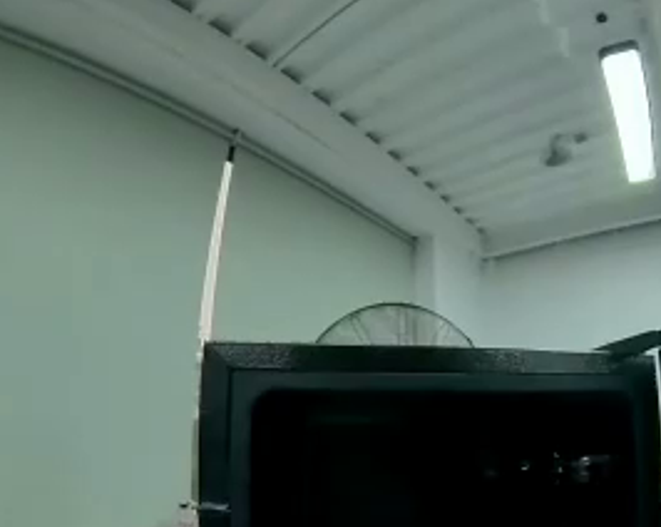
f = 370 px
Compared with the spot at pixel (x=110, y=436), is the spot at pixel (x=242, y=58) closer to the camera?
no

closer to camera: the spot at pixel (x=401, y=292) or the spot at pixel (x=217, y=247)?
the spot at pixel (x=217, y=247)

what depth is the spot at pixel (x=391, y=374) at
about 0.24 metres

